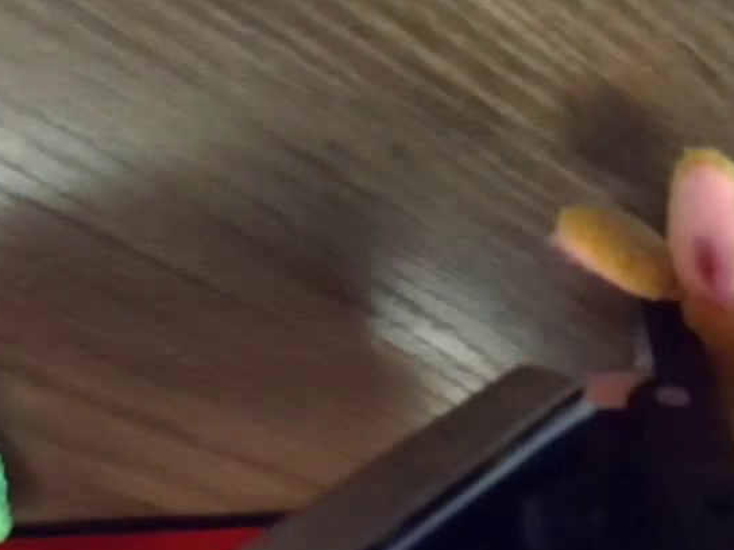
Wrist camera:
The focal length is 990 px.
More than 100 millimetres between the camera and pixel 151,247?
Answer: Yes
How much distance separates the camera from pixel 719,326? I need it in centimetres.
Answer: Its depth is about 14.4 centimetres.
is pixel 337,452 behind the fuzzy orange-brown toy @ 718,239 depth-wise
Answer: Yes
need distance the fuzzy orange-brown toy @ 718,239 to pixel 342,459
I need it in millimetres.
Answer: It's about 96 millimetres.
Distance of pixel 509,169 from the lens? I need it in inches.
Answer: Maybe 6.2 inches.
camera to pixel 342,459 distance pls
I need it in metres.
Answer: Looks like 0.205 metres.
